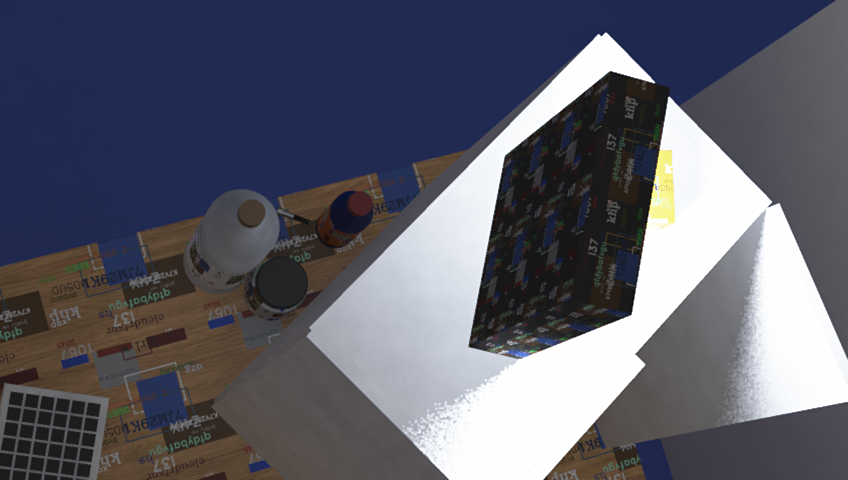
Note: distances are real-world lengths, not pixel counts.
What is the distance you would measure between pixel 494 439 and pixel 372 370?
12.9 centimetres

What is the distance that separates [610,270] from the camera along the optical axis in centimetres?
127.8

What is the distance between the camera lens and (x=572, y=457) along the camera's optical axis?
7.407ft

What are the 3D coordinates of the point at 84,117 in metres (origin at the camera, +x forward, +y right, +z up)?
(2.801, -0.567, 0.204)

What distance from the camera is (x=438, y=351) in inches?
60.18

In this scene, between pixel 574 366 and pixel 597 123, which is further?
pixel 574 366

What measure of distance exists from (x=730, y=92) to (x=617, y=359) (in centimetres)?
92.3

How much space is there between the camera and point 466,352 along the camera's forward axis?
1535 mm

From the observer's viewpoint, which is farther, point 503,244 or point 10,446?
point 10,446

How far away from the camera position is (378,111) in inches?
115.39

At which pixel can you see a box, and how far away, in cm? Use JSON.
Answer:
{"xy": [571, 220], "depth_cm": 131.2}

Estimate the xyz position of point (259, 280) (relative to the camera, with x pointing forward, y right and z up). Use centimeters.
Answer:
(210.0, -20.6, -5.1)

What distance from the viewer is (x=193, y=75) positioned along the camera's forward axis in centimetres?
286.1

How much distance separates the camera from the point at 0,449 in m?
2.064

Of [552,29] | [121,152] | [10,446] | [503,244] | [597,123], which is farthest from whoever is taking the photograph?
[552,29]

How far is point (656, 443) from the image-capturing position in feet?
9.653

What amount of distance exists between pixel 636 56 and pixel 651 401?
3.750 feet

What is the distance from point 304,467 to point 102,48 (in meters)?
1.105
